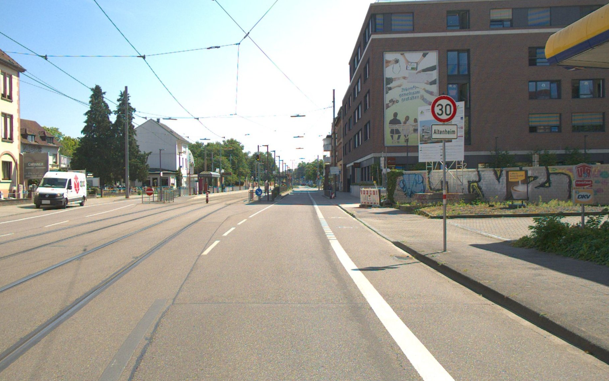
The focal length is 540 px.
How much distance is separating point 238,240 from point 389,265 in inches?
221

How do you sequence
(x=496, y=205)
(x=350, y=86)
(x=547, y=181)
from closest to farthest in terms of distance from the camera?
1. (x=496, y=205)
2. (x=547, y=181)
3. (x=350, y=86)

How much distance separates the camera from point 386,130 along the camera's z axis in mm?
50168

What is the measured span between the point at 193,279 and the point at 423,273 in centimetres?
405

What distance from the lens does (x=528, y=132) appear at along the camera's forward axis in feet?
161

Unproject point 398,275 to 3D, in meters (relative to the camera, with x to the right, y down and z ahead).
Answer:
(1.65, 1.43, 9.45)

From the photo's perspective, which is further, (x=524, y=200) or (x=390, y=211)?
(x=390, y=211)

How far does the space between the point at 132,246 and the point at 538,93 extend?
54.6m

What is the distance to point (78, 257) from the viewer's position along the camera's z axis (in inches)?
467

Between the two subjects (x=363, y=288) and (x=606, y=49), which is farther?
(x=606, y=49)

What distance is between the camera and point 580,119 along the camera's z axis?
160 feet

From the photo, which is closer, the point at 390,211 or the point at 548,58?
the point at 548,58

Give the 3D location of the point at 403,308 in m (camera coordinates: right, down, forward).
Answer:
(1.26, 1.43, 6.84)

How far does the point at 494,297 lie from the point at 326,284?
256 centimetres

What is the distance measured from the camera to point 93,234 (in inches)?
681

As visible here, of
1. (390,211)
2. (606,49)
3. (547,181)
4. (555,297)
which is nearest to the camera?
(555,297)

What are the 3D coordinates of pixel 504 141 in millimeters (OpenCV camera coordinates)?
(18408, -4291, 49171)

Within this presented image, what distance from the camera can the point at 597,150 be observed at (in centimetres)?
4844

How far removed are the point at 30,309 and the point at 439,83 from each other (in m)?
47.0

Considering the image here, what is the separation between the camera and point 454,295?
7732 millimetres

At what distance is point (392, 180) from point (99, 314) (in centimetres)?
2866

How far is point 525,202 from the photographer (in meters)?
24.4

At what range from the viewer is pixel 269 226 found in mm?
19856
